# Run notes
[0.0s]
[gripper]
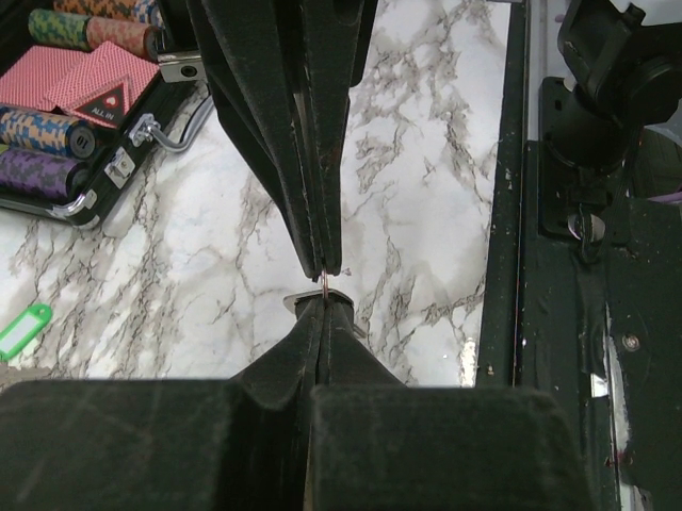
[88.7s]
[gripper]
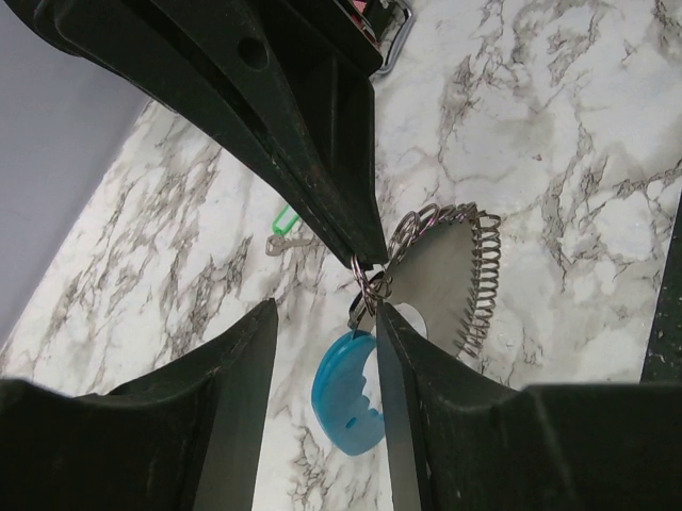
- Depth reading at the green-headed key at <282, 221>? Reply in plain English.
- Close to 457 millimetres.
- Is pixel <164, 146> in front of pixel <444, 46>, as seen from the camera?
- Nope
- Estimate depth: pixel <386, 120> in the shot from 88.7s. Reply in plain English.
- It's 457 millimetres away.
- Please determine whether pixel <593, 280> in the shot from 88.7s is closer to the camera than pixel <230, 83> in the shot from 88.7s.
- Nope
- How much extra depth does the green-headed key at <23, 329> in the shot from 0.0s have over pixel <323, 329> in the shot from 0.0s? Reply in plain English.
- About 197 millimetres further away.
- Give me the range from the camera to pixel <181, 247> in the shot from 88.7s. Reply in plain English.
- The depth is 509 millimetres.
